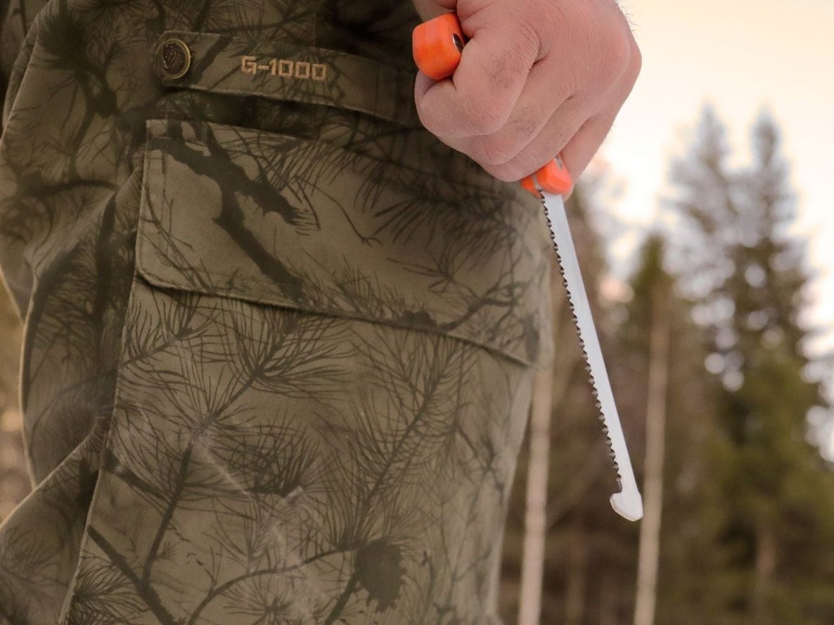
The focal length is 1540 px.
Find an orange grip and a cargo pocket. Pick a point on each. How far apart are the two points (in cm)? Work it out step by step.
Orange grip: pixel (443, 65), depth ≈ 61.2 cm
Cargo pocket: pixel (309, 443), depth ≈ 66.0 cm
Difference across the image ≈ 16.4 cm
Depth difference = 66.0 − 61.2 = 4.8 cm
Distance = √(difference across the image² + depth difference²) = √(16.4² + 4.8²) = 17.1 cm
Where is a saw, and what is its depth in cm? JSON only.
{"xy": [550, 192], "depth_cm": 66.8}
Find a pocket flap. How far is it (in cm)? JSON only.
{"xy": [342, 235], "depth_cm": 68.0}
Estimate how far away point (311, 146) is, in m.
0.68
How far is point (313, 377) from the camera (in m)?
0.66
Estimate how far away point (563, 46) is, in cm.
62.0
